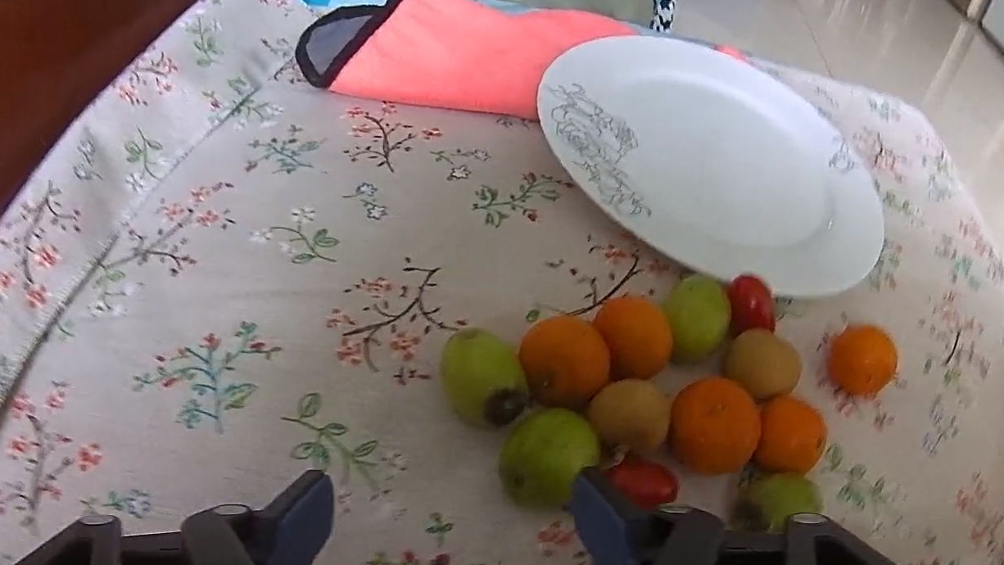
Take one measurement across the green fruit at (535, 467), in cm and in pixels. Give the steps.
True size: about 3.3 cm
Edges: (511, 498), (578, 415)
Size in pixels = sqrt((578 - 511)^2 + (498 - 415)^2) = 107 px
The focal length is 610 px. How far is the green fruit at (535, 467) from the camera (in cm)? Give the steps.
Distance from the camera = focal length * true size / size in pixels = 610 * 3.3 / 107 = 18.8 cm
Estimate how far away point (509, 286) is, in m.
0.245
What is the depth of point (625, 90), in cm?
32.0
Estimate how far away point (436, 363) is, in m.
0.223
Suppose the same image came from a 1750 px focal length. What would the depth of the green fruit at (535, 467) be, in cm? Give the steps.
Distance from the camera = focal length * true size / size in pixels = 1750 * 3.3 / 107 = 54.0 cm
